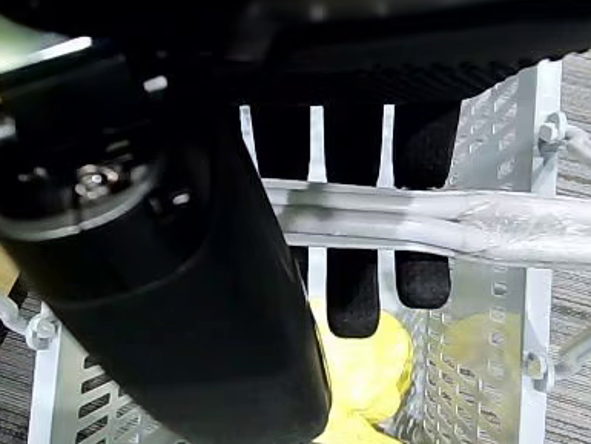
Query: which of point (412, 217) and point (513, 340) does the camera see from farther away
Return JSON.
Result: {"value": "point (513, 340)"}
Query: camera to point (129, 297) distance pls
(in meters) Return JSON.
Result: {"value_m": 0.063}
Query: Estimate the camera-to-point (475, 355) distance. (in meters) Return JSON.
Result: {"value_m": 0.281}
